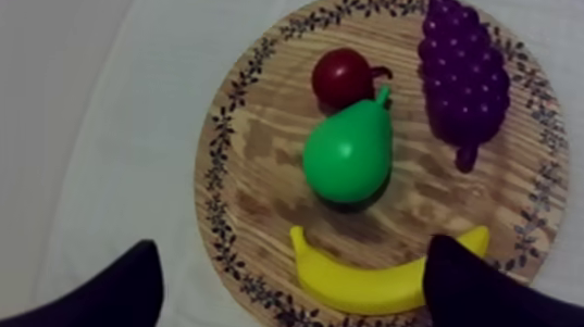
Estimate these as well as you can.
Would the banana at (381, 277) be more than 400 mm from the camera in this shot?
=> No
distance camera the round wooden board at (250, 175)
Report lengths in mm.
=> Estimated at 387 mm.
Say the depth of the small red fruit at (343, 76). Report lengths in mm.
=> Its depth is about 327 mm.
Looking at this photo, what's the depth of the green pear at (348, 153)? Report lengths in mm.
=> I'd estimate 295 mm.
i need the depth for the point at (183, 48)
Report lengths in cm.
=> Somewhere near 47.0 cm.
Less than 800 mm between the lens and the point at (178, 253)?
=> Yes
